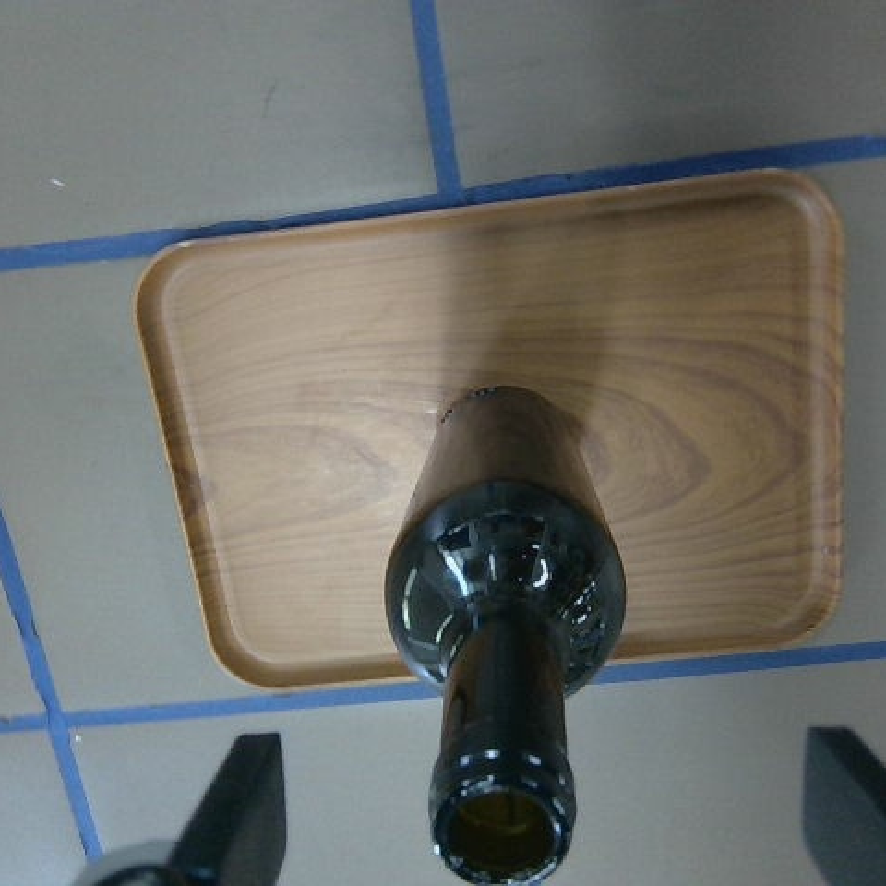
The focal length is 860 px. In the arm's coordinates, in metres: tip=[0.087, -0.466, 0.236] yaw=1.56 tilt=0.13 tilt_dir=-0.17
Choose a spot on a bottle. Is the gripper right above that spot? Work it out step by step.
Bottle: pixel (506, 595)
Going straight down, the gripper lands at: (534, 704)
Error right in the picture ≈ -0.005 m
Error up in the picture ≈ 0.003 m
Picture right, in the arm's axes = (cos(yaw), sin(yaw)) = (cos(1.56), sin(1.56)) = (0.011, 1.000)
Picture up, in the arm's axes = (-sin(yaw), cos(yaw)) = (-1.000, 0.011)
Move = error right · picture right + error up · picture up = -0.005 · (0.011, 1.000) + 0.003 · (-1.000, 0.011) = (-0.003, -0.005) m
New position = tip + move = (0.087, -0.466) + (-0.003, -0.005) = (0.084, -0.471) m
Distance to move = √((-0.003)² + (-0.005)²) = 0.006 m
Lined up (within 0.02 m)? 0.006 < 0.02, so yes
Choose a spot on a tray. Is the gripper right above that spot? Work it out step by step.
Tray: pixel (670, 312)
Going straight down, the gripper lands at: (534, 704)
Error right in the picture ≈ 0.071 m
Error up in the picture ≈ 0.058 m
Picture right, in the arm's axes = (cos(yaw), sin(yaw)) = (cos(1.56), sin(1.56)) = (0.011, 1.000)
Picture up, in the arm's axes = (-sin(yaw), cos(yaw)) = (-1.000, 0.011)
Move = error right · picture right + error up · picture up = 0.071 · (0.011, 1.000) + 0.058 · (-1.000, 0.011) = (-0.057, 0.072) m
New position = tip + move = (0.087, -0.466) + (-0.057, 0.072) = (0.030, -0.394) m
Distance to move = √((-0.057)² + 0.072²) = 0.092 m
Lined up (within 0.02 m)? 0.092 ≥ 0.02, so no
